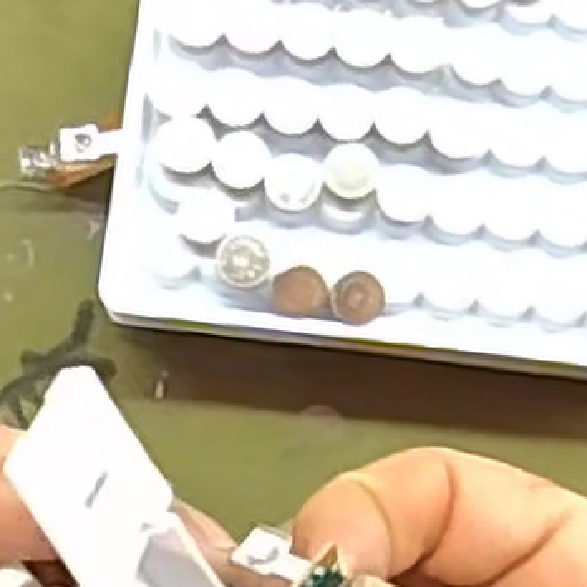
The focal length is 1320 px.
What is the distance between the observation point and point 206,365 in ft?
0.965

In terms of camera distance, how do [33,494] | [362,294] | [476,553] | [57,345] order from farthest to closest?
1. [57,345]
2. [362,294]
3. [476,553]
4. [33,494]

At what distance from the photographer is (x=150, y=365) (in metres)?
0.292

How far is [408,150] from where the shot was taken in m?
0.272

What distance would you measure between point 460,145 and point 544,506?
8.8 cm

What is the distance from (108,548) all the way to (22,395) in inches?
4.32

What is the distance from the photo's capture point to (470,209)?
274 mm

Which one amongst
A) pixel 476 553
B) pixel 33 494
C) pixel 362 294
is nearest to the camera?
pixel 33 494

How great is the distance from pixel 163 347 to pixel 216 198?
0.136ft

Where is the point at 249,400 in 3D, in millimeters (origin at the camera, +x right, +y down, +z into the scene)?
(-10, 24, 293)

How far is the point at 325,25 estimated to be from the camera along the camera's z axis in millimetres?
275

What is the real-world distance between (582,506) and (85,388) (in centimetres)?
8.7

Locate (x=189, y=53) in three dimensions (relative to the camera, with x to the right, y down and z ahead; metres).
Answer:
(-0.021, -0.050, 0.274)

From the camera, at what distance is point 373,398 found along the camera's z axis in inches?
11.60

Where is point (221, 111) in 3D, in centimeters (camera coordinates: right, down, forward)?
(-1.5, -3.7, 27.0)

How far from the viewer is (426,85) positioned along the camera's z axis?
0.901 feet

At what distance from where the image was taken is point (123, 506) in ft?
0.616

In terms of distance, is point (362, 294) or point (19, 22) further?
point (19, 22)

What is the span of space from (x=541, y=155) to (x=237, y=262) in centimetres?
6.9

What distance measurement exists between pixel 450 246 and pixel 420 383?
0.038m

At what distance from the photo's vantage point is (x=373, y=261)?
27.0 centimetres

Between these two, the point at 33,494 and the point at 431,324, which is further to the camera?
the point at 431,324
